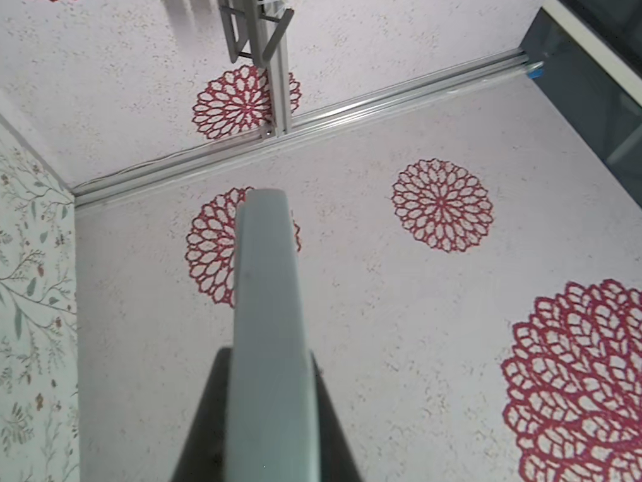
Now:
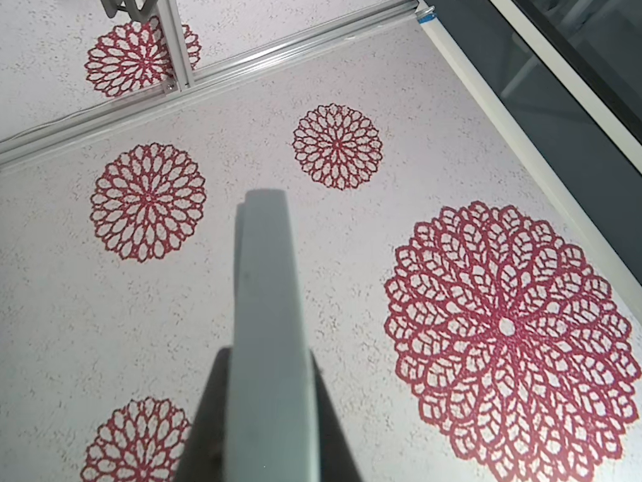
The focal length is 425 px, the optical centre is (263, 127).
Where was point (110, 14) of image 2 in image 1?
[233, 59]
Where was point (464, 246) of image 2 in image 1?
[598, 331]
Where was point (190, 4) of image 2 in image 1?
[297, 52]
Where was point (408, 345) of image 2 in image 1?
[533, 442]
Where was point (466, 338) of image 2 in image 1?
[607, 443]
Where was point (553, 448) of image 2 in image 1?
out of view
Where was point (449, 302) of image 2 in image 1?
[583, 396]
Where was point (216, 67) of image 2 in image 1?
[313, 115]
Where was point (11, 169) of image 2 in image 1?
[115, 203]
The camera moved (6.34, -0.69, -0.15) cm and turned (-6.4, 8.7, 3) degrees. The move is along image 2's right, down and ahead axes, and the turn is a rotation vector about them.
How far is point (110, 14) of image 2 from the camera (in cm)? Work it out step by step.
Match in image 1: (233, 59)
Lens distortion: small, but non-square pixels can throw off triangulation
Estimated depth ≈ 52.5 cm
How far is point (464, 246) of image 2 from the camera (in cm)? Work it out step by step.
Match in image 1: (598, 331)
Lens distortion: small, but non-square pixels can throw off triangulation
Estimated depth ≈ 73.0 cm
